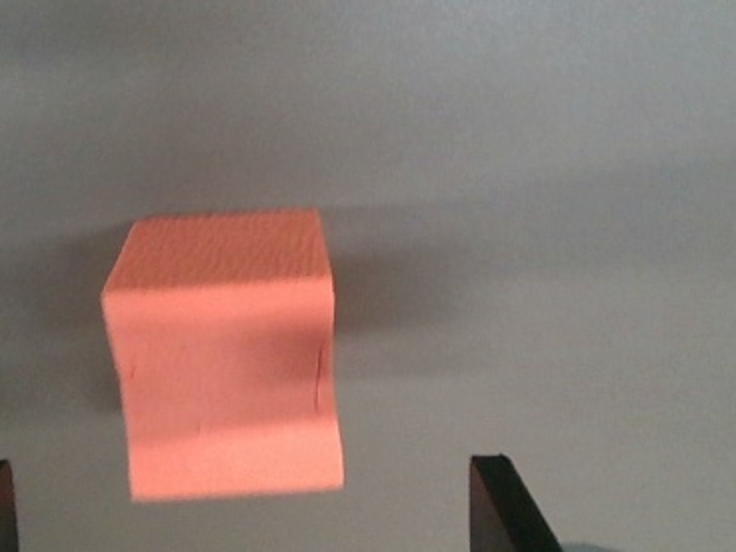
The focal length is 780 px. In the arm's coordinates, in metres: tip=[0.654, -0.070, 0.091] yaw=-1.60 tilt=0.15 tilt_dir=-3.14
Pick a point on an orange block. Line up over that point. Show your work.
Orange block: at (227, 355)
Where the gripper would land: (252, 367)
Error right in the image ≈ -0.006 m
Error up in the image ≈ 0.004 m
Image right, in the arm's axes = (cos(yaw), sin(yaw)) = (cos(-1.60), sin(-1.60)) = (-0.029, -1.000)
Image up, in the arm's axes = (-sin(yaw), cos(yaw)) = (1.000, -0.029)
Move = error right × image right + error up × image up = -0.006 × (-0.029, -1.000) + 0.004 × (1.000, -0.029) = (0.004, 0.006) m
Goal = tip + move = (0.654, -0.070) + (0.004, 0.006) = (0.658, -0.064) m
Distance to move = √(0.004² + 0.006²) = 0.007 m
Lined up to begin with (within 0.02 m)? 0.007 < 0.02, so yes
